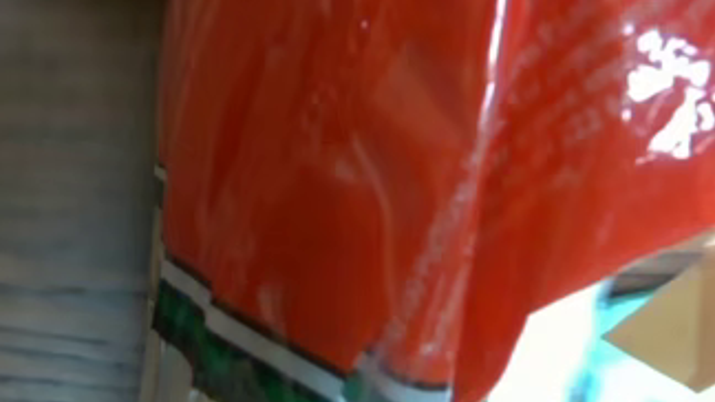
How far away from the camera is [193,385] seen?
75mm

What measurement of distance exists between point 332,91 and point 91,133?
0.277 ft

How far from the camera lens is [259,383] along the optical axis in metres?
0.071

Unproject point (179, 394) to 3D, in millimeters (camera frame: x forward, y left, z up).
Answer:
(77, 20, -21)

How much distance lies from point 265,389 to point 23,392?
0.115 m

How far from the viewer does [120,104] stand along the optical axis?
14.7cm

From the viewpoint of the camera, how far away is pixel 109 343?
6.29 inches

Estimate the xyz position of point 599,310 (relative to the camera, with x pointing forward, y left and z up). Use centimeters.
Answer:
(19.2, -6.2, -2.9)

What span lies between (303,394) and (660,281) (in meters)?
0.151

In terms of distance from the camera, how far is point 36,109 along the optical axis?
14.2 centimetres

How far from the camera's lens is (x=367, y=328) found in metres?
0.070

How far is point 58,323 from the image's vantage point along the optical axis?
0.155 metres

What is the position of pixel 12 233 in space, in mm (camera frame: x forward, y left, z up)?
(147, 75, -7)

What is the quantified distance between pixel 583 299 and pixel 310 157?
0.430ft

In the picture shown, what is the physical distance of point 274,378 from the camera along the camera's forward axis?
0.070 metres

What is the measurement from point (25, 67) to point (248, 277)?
0.092 metres

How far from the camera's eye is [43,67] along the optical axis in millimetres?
141
